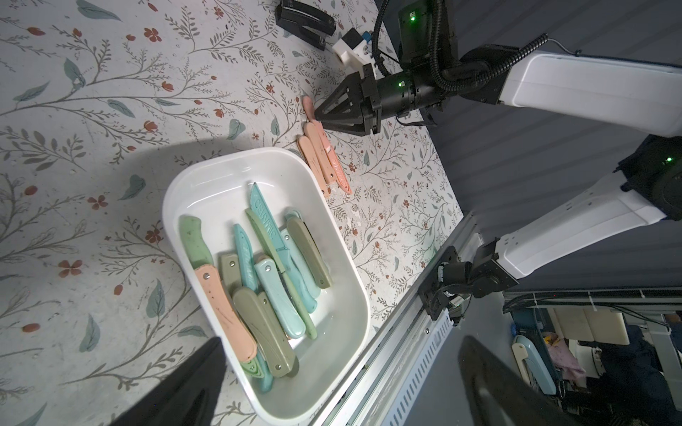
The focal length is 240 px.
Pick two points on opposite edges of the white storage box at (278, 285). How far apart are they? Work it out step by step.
True span ~ 24.3 cm
Endpoints: (216, 158), (330, 392)
Span in pixels = sqrt((330 - 216)**2 + (392 - 158)**2) = 260 px
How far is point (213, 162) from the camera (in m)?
0.222
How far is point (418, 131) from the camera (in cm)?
65.6
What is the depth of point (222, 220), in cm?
27.4
